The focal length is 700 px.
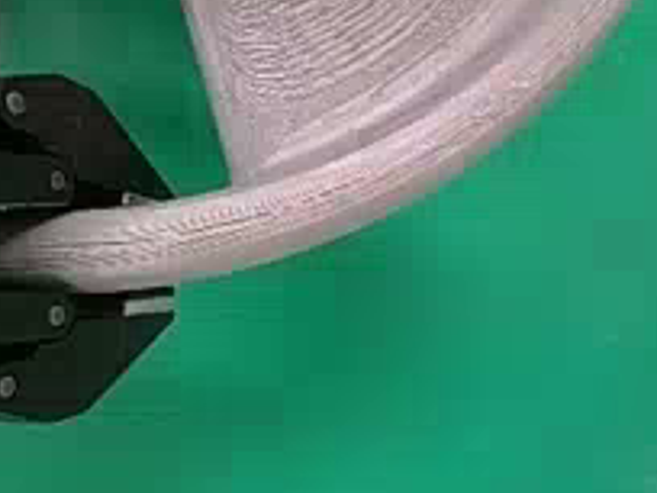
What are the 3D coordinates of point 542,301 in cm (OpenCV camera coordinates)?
(13.1, 3.3, 41.1)

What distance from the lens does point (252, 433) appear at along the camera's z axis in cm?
34.2

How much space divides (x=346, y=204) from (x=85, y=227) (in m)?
0.04

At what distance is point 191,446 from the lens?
0.33 meters

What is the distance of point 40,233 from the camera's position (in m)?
0.12

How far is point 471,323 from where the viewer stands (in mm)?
392

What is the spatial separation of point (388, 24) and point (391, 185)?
38mm

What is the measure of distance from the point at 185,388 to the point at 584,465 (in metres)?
0.25

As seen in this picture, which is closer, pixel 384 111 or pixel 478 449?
pixel 384 111

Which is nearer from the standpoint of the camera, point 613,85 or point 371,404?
point 371,404

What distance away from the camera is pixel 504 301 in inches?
15.77

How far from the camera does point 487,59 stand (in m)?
0.13

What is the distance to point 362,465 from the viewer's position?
0.36m

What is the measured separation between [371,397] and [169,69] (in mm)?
187

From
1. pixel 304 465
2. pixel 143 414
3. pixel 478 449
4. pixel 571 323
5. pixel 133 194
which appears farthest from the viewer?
pixel 571 323

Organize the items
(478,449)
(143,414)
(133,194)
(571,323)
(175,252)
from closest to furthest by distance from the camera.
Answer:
(175,252)
(133,194)
(143,414)
(478,449)
(571,323)

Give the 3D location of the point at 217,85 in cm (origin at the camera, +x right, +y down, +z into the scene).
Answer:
(-2.0, -3.0, 13.8)

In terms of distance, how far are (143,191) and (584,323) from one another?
1.150ft

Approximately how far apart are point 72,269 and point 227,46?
49 millimetres

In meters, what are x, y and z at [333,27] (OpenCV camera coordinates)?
(0.001, -0.043, 0.138)

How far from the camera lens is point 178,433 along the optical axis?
329 millimetres

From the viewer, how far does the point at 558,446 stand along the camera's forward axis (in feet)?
1.36

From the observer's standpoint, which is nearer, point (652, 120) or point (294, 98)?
point (294, 98)
